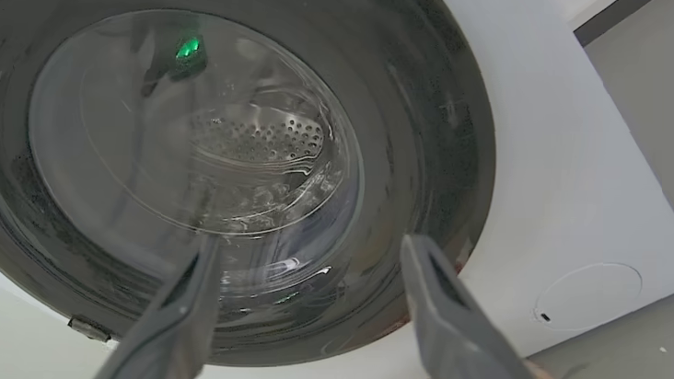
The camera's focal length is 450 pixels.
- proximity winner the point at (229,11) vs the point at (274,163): The point at (229,11)
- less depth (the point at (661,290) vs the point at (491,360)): The point at (491,360)
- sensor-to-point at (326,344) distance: 505 mm
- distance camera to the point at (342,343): 500 mm
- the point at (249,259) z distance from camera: 516 mm
